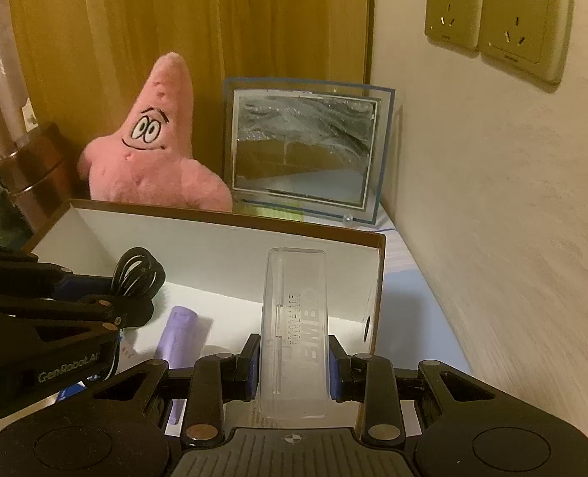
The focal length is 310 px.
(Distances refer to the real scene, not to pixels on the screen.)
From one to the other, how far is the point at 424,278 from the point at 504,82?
0.764ft

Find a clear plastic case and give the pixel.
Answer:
(295, 334)

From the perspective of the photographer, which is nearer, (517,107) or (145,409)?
(145,409)

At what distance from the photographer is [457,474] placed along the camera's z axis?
38 millimetres

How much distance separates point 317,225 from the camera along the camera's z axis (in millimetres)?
228

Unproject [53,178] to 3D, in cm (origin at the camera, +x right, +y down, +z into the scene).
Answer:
(-31.6, -8.9, 31.7)

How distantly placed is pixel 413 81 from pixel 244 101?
8.21 inches

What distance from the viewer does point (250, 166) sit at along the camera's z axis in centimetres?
41.2

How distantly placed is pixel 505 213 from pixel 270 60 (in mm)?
336

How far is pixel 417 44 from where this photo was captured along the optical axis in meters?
0.270

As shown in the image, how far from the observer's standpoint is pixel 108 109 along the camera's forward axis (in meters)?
0.356

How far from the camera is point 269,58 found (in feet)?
1.205

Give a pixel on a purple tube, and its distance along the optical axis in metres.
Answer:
(179, 334), 0.266 metres

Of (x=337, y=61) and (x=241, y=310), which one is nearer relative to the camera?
(x=241, y=310)

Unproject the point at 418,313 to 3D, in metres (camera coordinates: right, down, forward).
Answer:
(0.131, 0.076, 0.302)

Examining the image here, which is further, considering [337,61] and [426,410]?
[337,61]

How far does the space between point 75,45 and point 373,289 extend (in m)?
0.465

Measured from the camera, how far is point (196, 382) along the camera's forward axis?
0.074 m

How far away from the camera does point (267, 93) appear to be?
36.4 centimetres
